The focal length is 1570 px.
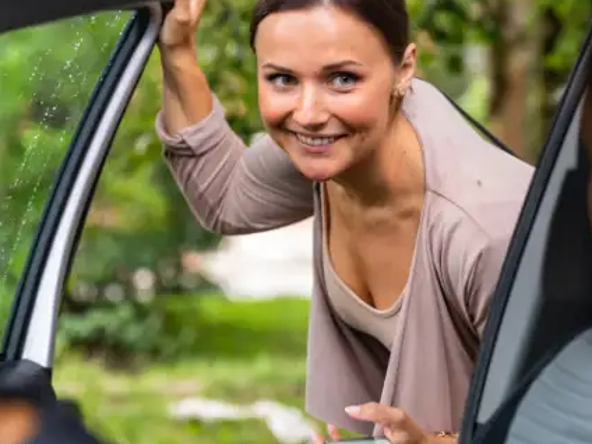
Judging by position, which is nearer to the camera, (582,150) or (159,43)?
(582,150)

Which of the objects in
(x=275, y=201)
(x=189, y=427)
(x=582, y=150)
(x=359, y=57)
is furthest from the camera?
(x=189, y=427)

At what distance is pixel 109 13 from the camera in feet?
6.90

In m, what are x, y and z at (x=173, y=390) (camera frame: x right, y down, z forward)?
(-0.61, 0.84, 7.85)

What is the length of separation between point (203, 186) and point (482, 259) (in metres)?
0.80

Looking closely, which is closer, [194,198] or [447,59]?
[194,198]

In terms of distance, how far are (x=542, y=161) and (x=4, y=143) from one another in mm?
1000

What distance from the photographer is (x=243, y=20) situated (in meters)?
3.19

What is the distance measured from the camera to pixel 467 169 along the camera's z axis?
9.25ft

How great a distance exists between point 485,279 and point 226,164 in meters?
0.77

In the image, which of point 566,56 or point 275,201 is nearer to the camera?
point 275,201

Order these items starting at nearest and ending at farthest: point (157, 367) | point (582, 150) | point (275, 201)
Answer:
point (582, 150) → point (275, 201) → point (157, 367)

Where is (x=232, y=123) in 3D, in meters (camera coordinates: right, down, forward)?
(-0.16, -0.25, 3.91)

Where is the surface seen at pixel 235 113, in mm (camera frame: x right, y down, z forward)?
(-153, -273, 3962)

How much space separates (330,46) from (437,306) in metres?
0.49

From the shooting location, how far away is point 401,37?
2.83 m

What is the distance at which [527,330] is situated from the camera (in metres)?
2.11

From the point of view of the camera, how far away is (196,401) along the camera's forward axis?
7.49 meters

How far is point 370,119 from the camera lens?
2.76m

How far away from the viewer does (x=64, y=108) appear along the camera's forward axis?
2.94m

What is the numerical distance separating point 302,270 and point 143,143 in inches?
55.6

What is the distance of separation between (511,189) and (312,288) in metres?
0.61

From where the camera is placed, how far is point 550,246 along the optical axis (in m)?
2.10
